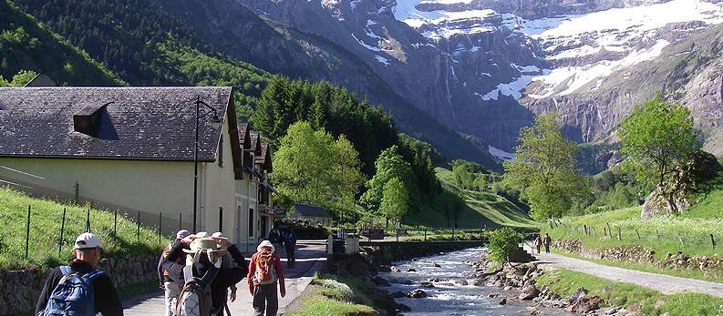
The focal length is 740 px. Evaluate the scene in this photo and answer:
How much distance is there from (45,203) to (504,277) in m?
25.9

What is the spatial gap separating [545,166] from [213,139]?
43979 millimetres

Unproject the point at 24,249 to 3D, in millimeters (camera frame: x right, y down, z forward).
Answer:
(-8072, 2182, 17750)

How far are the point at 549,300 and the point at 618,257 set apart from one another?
10.7 m

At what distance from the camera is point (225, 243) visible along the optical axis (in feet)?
32.5

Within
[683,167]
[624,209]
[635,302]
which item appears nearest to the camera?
[635,302]

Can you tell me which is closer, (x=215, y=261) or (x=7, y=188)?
(x=215, y=261)

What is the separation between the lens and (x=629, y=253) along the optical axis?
39.6 m

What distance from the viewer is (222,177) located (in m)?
39.0

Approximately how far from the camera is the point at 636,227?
143ft

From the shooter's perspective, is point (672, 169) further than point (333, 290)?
Yes

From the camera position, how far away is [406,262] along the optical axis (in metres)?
62.8

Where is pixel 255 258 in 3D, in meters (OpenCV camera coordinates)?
(-2.15, 2.04, 15.06)

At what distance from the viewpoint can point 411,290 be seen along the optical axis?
1508 inches

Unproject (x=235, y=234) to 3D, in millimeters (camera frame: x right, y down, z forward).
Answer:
(-7569, 4607, 44625)

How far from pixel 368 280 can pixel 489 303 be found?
7.62 m

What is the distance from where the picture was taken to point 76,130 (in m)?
35.4

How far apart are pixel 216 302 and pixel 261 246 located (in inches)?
228

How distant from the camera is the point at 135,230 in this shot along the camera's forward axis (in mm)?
26812

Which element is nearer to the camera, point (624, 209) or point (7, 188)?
point (7, 188)

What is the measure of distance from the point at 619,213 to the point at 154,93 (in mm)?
38303

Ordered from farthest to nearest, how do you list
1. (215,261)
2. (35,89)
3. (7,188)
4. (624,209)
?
(624,209)
(35,89)
(7,188)
(215,261)

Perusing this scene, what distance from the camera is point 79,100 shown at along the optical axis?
37750 millimetres
